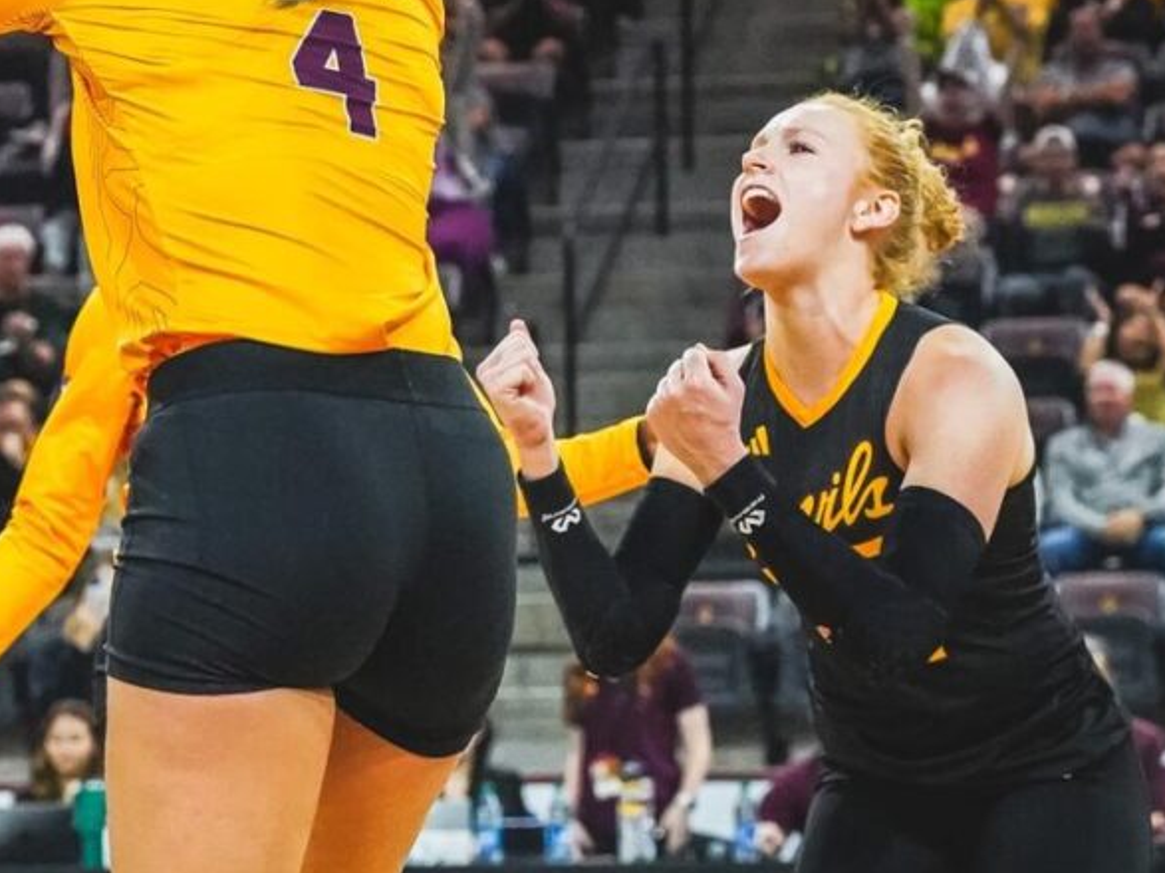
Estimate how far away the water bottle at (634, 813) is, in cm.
935.2
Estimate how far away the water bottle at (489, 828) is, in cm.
934.4
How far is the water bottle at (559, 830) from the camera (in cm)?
964.8
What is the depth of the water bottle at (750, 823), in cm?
953.9
